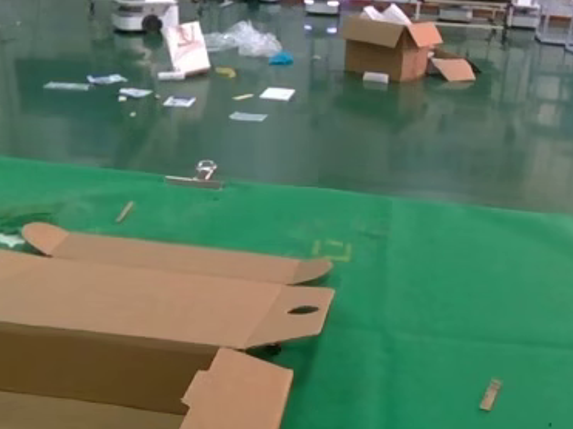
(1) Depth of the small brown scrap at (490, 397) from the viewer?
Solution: ~17.2 inches
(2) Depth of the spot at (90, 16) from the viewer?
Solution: ~203.3 inches
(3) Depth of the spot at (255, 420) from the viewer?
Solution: ~13.8 inches
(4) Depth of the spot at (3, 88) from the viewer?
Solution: ~139.8 inches
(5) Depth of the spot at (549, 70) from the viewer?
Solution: ~170.6 inches
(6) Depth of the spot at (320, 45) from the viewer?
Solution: ~183.9 inches
